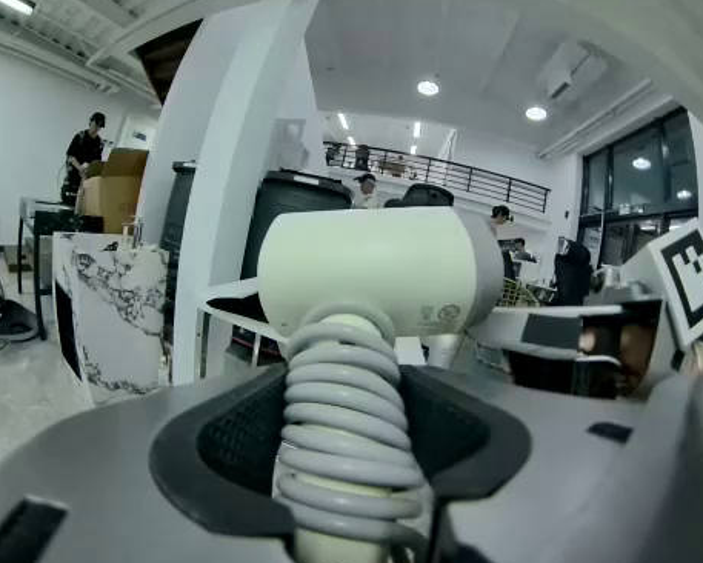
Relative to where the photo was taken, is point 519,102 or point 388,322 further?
point 519,102

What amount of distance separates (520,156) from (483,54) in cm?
315.9

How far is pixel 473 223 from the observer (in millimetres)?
119

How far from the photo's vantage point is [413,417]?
0.102 m

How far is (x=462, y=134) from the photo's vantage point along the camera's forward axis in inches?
220.96

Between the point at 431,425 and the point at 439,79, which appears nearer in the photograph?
the point at 431,425

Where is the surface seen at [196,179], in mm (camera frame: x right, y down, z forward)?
(-736, -469, 898)

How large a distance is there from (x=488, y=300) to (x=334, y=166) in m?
6.751

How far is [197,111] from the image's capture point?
1.268 meters

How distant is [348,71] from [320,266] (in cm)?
744.2

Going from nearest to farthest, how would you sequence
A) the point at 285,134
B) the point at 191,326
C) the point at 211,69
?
the point at 191,326, the point at 211,69, the point at 285,134

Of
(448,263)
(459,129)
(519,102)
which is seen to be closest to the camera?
(448,263)

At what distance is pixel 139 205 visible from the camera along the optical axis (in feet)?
4.256

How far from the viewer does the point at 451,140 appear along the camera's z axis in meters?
5.764

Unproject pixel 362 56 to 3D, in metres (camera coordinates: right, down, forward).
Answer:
(0.332, -5.672, 4.287)

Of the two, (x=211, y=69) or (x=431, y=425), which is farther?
(x=211, y=69)

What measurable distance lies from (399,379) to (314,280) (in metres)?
0.063

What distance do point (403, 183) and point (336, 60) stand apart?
154.74 inches

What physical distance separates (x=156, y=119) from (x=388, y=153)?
5880mm

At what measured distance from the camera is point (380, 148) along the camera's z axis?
608.0cm

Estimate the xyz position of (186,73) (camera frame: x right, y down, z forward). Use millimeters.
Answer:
(-1263, -1559, 1107)

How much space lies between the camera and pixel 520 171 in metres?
5.490

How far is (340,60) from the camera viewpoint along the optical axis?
4.530 m
